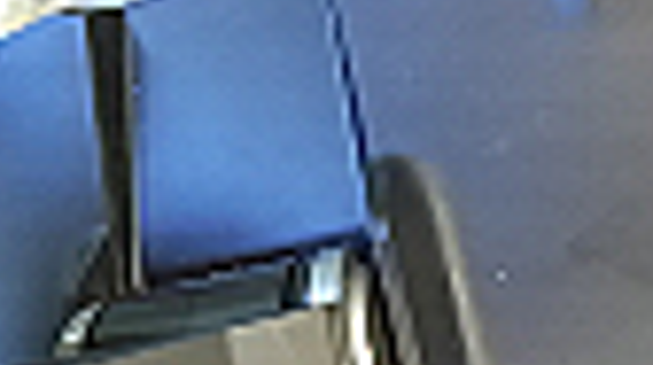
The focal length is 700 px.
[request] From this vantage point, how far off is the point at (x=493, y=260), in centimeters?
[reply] About 35.4 centimeters.
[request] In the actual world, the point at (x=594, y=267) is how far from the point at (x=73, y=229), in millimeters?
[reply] About 337 millimeters.
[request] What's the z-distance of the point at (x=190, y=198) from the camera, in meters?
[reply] About 0.487 meters.
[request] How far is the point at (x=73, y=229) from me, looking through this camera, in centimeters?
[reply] About 48.4 centimeters.
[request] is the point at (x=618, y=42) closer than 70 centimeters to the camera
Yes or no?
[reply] Yes.
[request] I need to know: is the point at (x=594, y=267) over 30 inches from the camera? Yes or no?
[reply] No.
